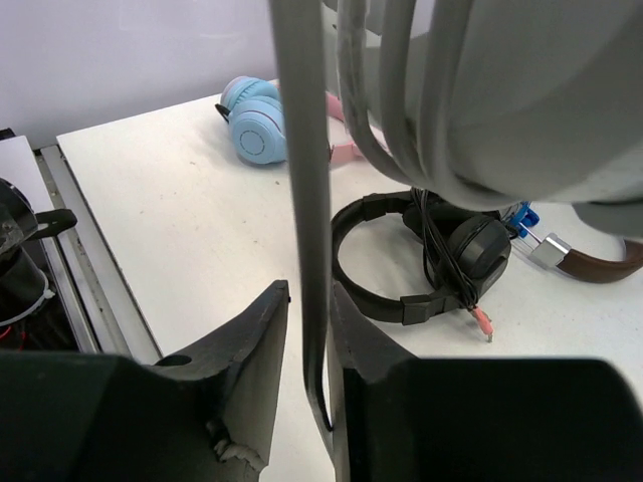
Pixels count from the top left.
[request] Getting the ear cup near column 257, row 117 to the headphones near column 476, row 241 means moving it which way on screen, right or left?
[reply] right
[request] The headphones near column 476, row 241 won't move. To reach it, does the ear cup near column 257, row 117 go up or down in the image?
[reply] down
